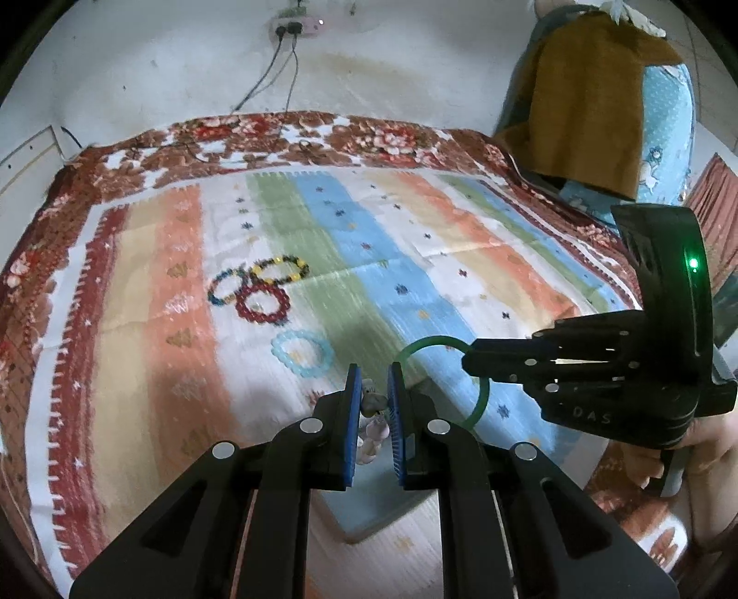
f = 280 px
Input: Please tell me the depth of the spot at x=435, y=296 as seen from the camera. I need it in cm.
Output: 44.4 centimetres
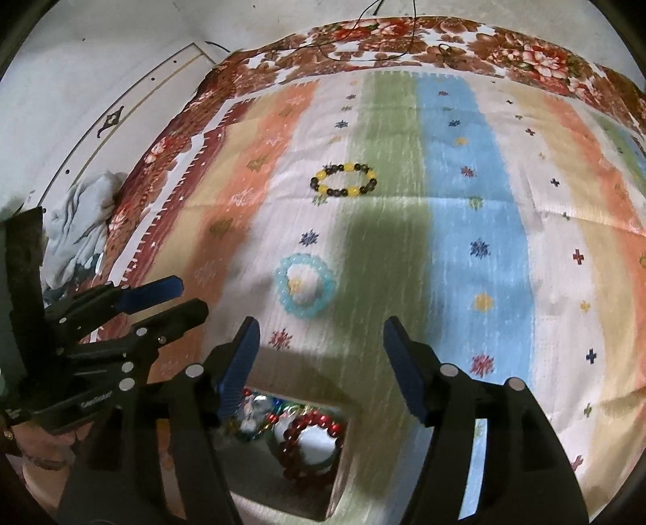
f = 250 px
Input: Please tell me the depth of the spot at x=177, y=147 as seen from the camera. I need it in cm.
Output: 54.3 centimetres
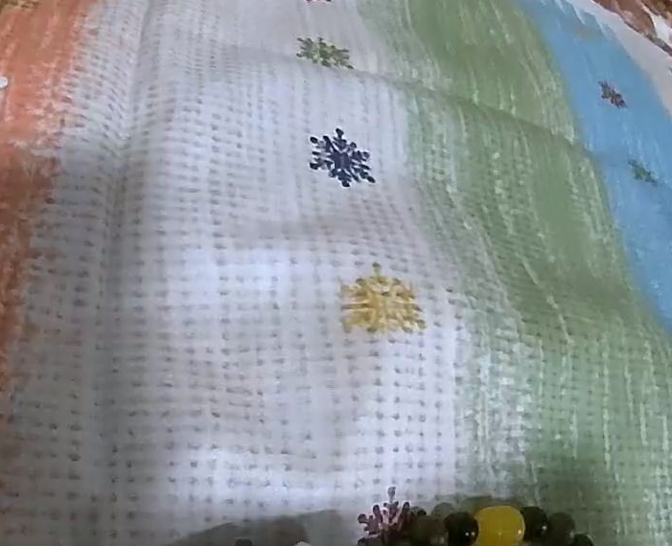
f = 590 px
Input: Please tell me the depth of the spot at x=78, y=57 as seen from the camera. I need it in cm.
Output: 17.0 centimetres
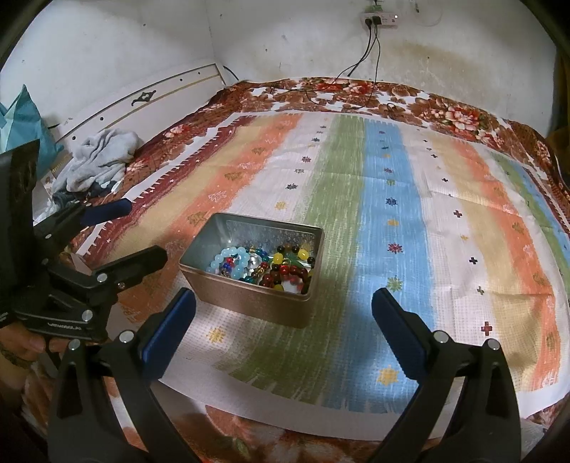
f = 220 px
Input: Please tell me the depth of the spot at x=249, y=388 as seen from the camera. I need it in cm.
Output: 16.5 centimetres
